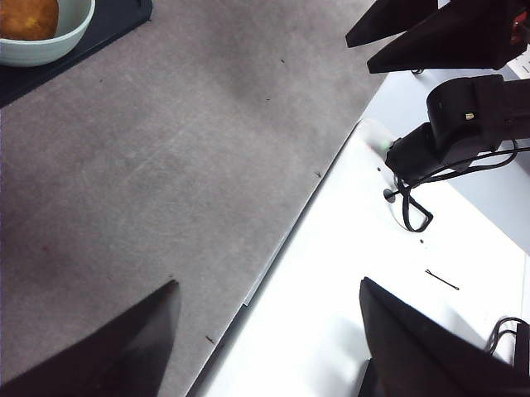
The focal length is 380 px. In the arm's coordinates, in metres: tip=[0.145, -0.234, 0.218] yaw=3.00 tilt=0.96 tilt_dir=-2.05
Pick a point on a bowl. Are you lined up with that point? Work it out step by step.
Bowl: pixel (50, 40)
Going straight down, the gripper lands at: (157, 361)
Gap right in the picture ~ -0.124 m
Gap up in the picture ~ 0.210 m
Picture right, in the arm's axes = (cos(yaw), sin(yaw)) = (cos(3.00), sin(3.00)) = (-0.990, 0.141)
Picture up, in the arm's axes = (-sin(yaw), cos(yaw)) = (-0.141, -0.990)
Move = gap right * picture right + gap up * picture up = -0.124 * (-0.990, 0.141) + 0.210 * (-0.141, -0.990) = (0.093, -0.225) m
Target = tip + move = (0.145, -0.234) + (0.093, -0.225) = (0.238, -0.459) m
Distance to move = sqrt(0.093**2 + (-0.225)**2) = 0.243 m
Lined up (within 0.02 m)? 0.243 >= 0.02, so no
